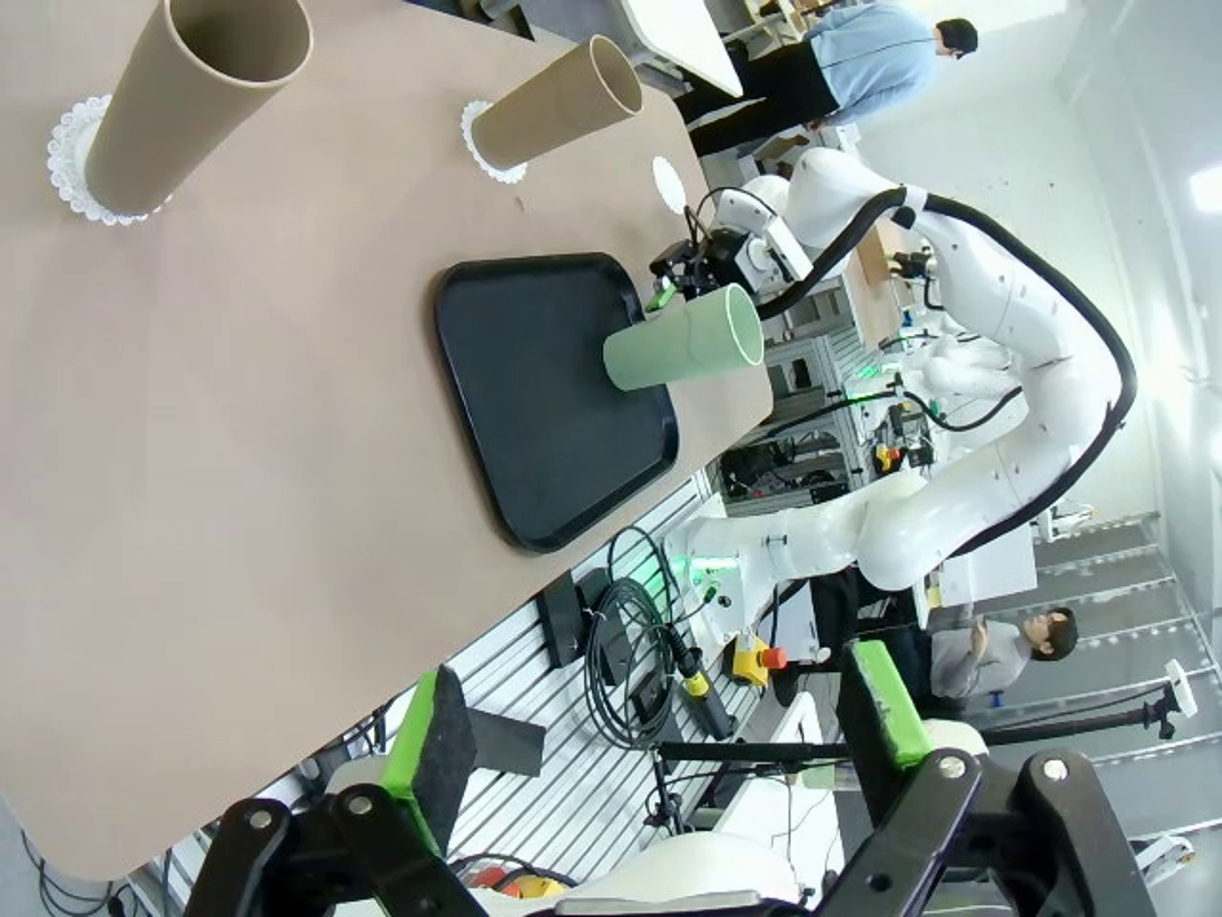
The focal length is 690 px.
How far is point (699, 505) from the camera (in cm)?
119.1
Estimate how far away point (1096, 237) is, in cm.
383.3
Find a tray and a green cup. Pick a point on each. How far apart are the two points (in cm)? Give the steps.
Tray: pixel (566, 444), depth ~ 66.6 cm
Green cup: pixel (711, 335), depth ~ 67.8 cm
Offset in the image plane ~ 18.1 cm
Depth offset = 67.8 - 66.6 = 1.2 cm
Distance = sqrt(offset in the image plane**2 + depth offset**2) = sqrt(18.1**2 + 1.2**2) = 18.1 cm
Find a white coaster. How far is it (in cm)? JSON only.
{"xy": [510, 176], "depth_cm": 67.3}
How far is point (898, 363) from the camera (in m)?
2.573
